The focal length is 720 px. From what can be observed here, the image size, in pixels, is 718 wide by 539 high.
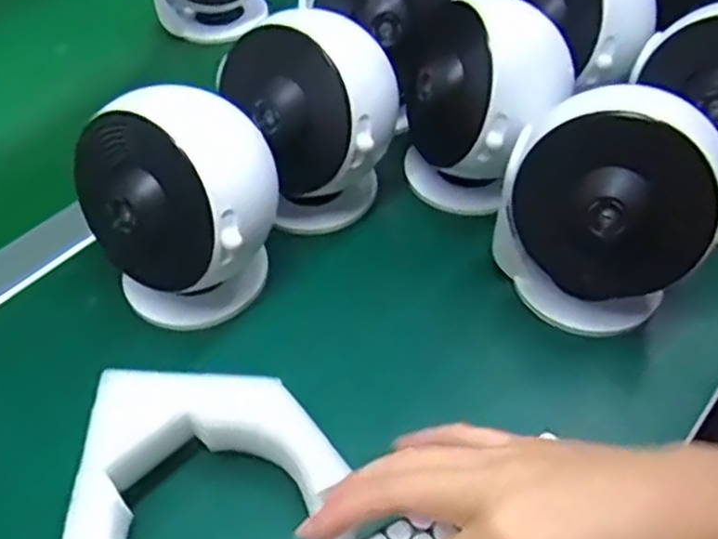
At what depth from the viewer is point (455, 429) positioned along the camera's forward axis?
28.9 centimetres

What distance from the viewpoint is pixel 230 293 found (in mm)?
421

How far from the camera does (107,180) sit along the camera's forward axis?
37.6 centimetres

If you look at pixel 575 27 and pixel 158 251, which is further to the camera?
pixel 575 27

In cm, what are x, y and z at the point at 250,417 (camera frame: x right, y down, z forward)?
(-4.9, 6.7, 32.8)

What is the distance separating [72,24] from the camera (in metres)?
0.610

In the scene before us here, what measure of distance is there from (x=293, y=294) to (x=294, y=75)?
0.137 meters

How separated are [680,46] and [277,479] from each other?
1.076 ft

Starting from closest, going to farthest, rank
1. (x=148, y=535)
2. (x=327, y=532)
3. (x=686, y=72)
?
(x=327, y=532) < (x=148, y=535) < (x=686, y=72)

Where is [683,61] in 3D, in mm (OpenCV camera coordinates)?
(186, -119, 411)

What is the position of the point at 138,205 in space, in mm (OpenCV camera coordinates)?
(-113, -33, 367)

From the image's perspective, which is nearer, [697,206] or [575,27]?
[697,206]

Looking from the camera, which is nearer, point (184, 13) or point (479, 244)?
point (479, 244)

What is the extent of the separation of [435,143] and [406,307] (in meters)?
0.103

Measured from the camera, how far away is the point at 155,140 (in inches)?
13.53

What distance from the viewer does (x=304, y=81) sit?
398mm

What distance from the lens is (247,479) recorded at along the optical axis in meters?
0.348

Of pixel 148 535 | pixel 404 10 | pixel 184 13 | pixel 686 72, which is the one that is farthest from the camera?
pixel 184 13

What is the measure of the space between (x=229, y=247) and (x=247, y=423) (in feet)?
0.280

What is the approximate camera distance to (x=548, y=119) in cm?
41.3

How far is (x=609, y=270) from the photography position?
0.366 metres

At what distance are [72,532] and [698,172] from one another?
31.4cm

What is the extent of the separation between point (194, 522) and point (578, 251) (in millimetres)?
229
